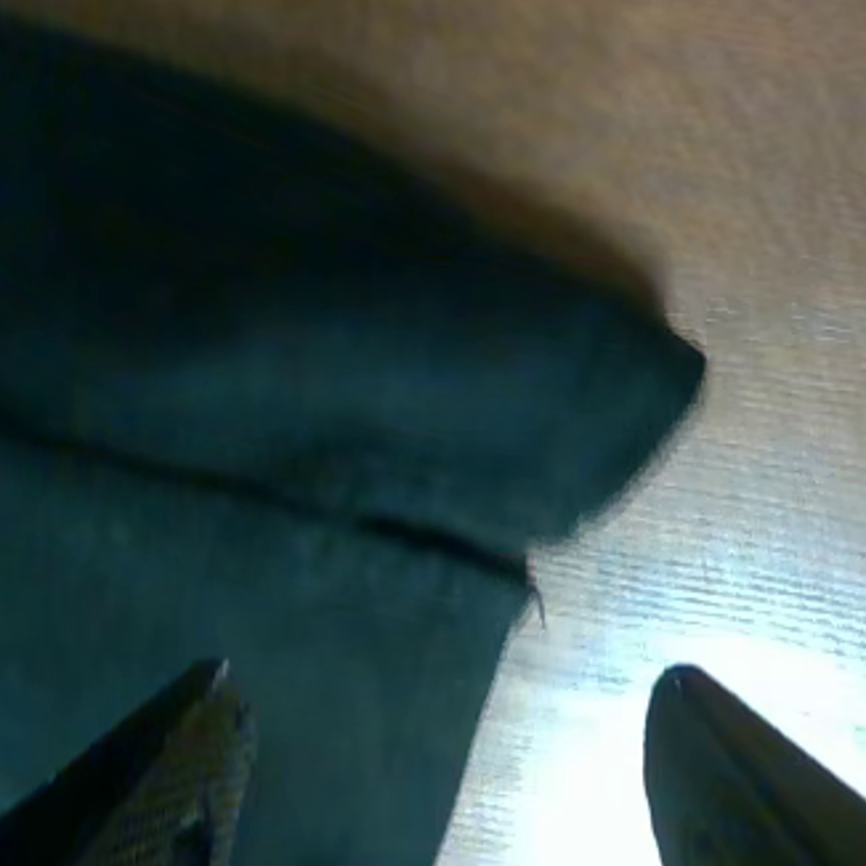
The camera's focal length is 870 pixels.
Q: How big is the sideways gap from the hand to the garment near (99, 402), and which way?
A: Left 6.8 cm
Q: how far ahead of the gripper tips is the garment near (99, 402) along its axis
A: About 8.1 cm
